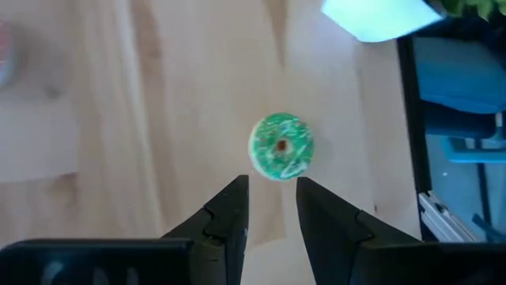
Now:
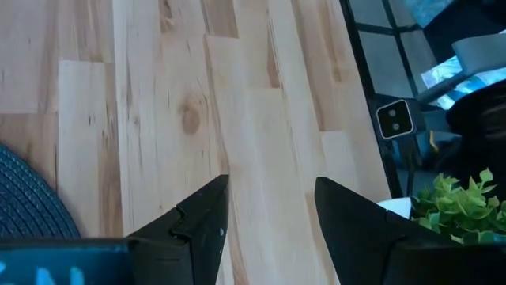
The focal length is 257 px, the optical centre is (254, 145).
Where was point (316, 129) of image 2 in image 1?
out of view
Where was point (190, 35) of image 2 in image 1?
out of view
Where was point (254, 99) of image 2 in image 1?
out of view
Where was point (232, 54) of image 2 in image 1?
out of view
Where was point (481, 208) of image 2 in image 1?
out of view
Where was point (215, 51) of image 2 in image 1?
out of view
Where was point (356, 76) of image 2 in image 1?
out of view
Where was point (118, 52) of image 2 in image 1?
out of view
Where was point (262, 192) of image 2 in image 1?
out of view
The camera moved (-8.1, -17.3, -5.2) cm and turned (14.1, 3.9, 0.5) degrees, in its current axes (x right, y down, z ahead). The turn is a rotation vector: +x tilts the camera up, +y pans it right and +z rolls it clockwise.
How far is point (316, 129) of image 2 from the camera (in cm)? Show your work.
Match in image 1: out of view, so can't triangulate
Depth by eye ≈ 32.4 cm
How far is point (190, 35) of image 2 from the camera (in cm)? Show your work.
Match in image 1: out of view, so can't triangulate
Depth by eye ≈ 28.6 cm
